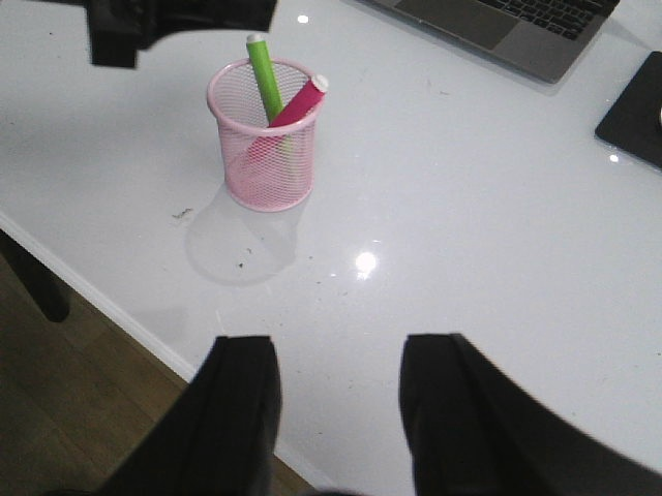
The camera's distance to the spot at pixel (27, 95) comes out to 519 millimetres.
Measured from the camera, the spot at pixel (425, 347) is 107 millimetres away.
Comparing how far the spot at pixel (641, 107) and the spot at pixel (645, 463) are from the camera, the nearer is the spot at pixel (645, 463).
